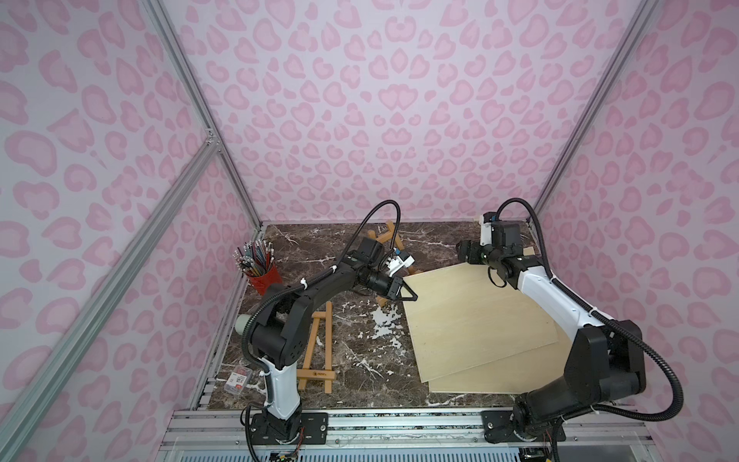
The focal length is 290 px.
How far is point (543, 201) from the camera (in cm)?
116.2
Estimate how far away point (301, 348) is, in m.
0.533
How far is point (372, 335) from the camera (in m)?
0.919
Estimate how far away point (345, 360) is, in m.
0.869
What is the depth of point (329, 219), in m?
1.278
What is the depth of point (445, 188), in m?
1.157
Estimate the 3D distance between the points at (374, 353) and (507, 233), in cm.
51.9
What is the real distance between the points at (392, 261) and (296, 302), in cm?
36.8
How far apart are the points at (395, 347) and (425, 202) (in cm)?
60.8
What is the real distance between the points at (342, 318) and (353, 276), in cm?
34.2
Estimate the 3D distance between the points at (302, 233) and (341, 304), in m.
0.382
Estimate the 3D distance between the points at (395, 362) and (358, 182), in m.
0.668
